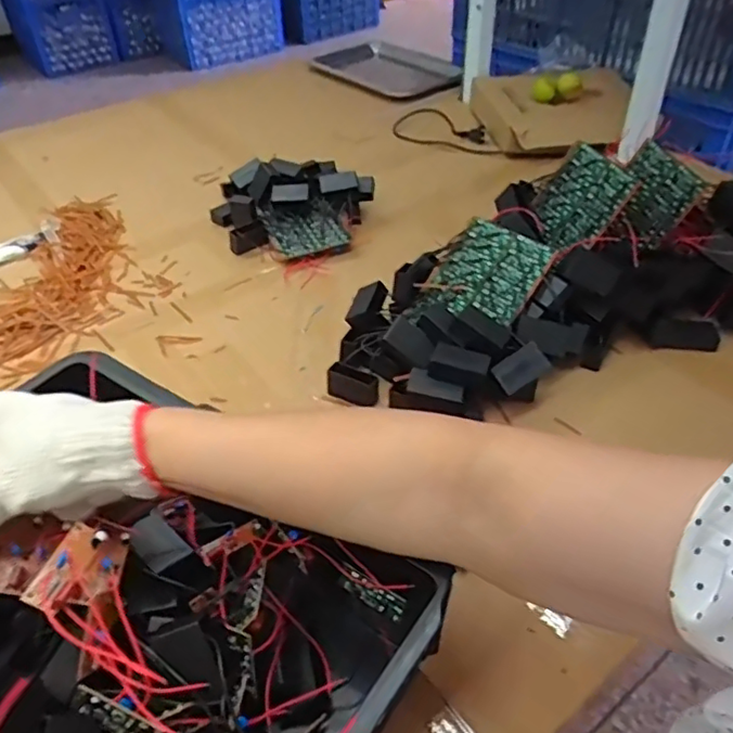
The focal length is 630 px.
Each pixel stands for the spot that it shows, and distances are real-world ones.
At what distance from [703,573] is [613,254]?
40.3 centimetres

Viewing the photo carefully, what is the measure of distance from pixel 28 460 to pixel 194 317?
39.2 centimetres

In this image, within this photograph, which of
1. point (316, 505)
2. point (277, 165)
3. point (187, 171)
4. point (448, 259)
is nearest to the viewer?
point (316, 505)

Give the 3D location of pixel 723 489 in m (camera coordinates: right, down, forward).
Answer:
(0.134, 0.046, 0.237)

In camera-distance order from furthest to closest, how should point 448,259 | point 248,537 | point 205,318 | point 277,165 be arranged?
point 277,165
point 205,318
point 448,259
point 248,537

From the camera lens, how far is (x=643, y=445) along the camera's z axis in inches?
25.60

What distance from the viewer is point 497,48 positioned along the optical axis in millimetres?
1378

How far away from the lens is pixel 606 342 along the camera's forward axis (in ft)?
2.038

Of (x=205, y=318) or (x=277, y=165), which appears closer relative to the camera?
(x=205, y=318)

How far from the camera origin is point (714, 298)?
24.27 inches

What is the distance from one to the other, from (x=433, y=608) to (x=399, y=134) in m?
0.924

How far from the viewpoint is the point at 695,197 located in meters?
0.582

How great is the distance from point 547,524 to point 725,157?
1.191 meters

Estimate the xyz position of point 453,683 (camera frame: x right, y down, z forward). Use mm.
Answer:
(56, 202, 401)

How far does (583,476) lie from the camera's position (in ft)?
0.955

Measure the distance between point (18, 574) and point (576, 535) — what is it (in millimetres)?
292

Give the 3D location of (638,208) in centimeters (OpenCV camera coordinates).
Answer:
(26.7, -15.5, 61.9)

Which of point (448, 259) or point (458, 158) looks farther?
point (458, 158)

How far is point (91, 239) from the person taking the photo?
80.6 cm

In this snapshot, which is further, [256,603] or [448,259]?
[448,259]

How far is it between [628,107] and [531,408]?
794 mm

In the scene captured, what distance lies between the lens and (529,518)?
300 millimetres

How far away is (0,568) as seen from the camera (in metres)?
0.342
